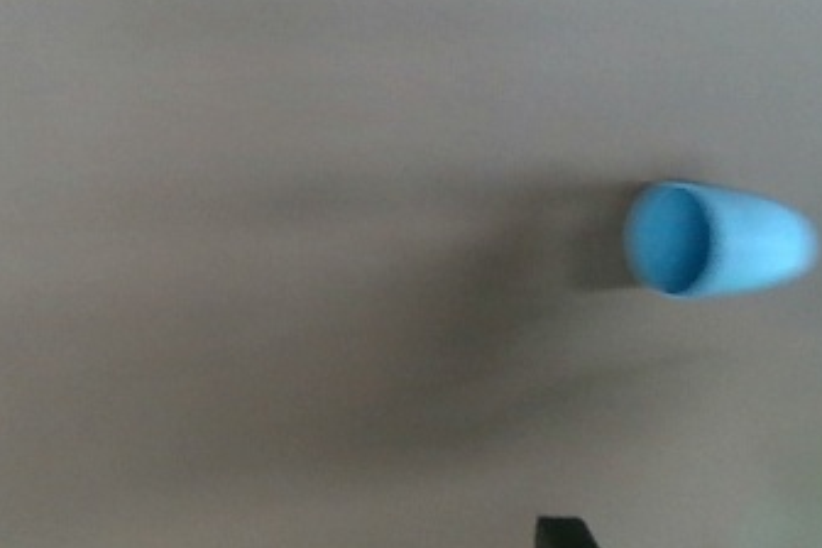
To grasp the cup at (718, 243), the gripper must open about 7.1 centimetres.
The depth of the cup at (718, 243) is 62.0 centimetres.
